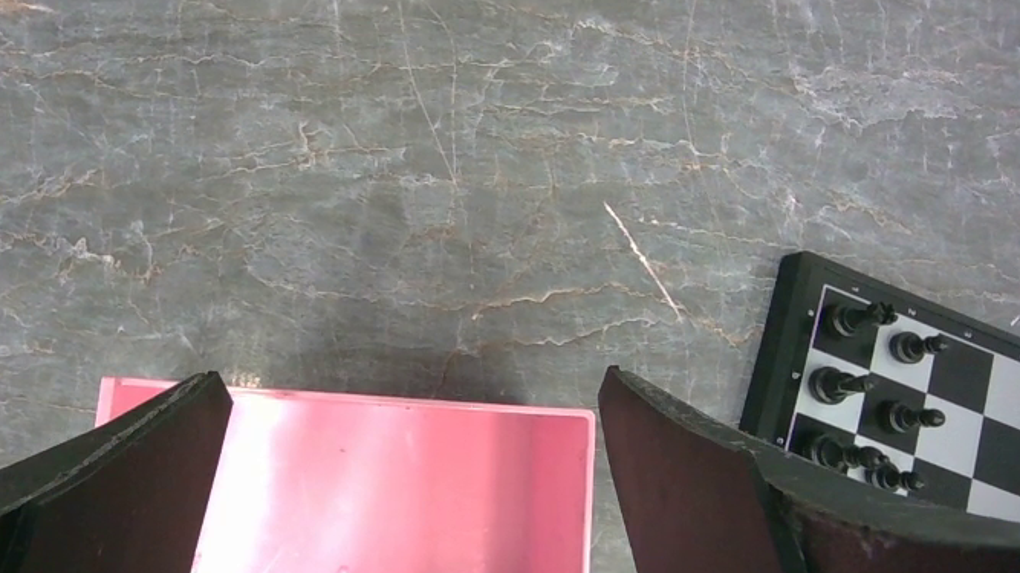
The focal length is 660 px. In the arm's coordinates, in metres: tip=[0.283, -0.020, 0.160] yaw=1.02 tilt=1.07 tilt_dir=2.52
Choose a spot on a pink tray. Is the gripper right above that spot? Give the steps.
Pink tray: pixel (393, 558)
Spot straight below the gripper: (383, 403)
Offset right in the image ≈ 0.011 m
Offset up in the image ≈ -0.064 m
Image right, in the arm's axes = (cos(yaw), sin(yaw)) = (cos(1.02), sin(1.02)) = (0.523, 0.852)
Image up, in the arm's axes = (-sin(yaw), cos(yaw)) = (-0.852, 0.523)
Move = offset right · image right + offset up · image up = 0.011 · (0.523, 0.852) + (-0.064) · (-0.852, 0.523) = (0.060, -0.024) m
Goal = tip + move = (0.283, -0.020) + (0.060, -0.024) = (0.343, -0.044) m
Distance to move = √(0.060² + (-0.024)²) = 0.065 m
Lined up (within 0.02 m)? 0.065 ≥ 0.02, so no
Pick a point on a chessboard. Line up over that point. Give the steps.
Chessboard: pixel (907, 396)
Spot straight below the gripper: (383, 403)
Offset right in the image ≈ 0.255 m
Offset up in the image ≈ 0.007 m
Image right, in the arm's axes = (cos(yaw), sin(yaw)) = (cos(1.02), sin(1.02)) = (0.523, 0.852)
Image up, in the arm's axes = (-sin(yaw), cos(yaw)) = (-0.852, 0.523)
Move = offset right · image right + offset up · image up = 0.255 · (0.523, 0.852) + 0.007 · (-0.852, 0.523) = (0.127, 0.221) m
Goal = tip + move = (0.283, -0.020) + (0.127, 0.221) = (0.410, 0.201) m
Distance to move = √(0.127² + 0.221²) = 0.255 m
Lined up before moving (within 0.02 m)? 0.255 ≥ 0.02, so no
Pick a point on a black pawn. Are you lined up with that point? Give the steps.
Black pawn: pixel (912, 347)
Spot straight below the gripper: (383, 403)
Offset right in the image ≈ 0.256 m
Offset up in the image ≈ 0.029 m
Image right, in the arm's axes = (cos(yaw), sin(yaw)) = (cos(1.02), sin(1.02)) = (0.523, 0.852)
Image up, in the arm's axes = (-sin(yaw), cos(yaw)) = (-0.852, 0.523)
Move = offset right · image right + offset up · image up = 0.256 · (0.523, 0.852) + 0.029 · (-0.852, 0.523) = (0.109, 0.233) m
Goal = tip + move = (0.283, -0.020) + (0.109, 0.233) = (0.392, 0.213) m
Distance to move = √(0.109² + 0.233²) = 0.257 m
Lined up (within 0.02 m)? 0.257 ≥ 0.02, so no
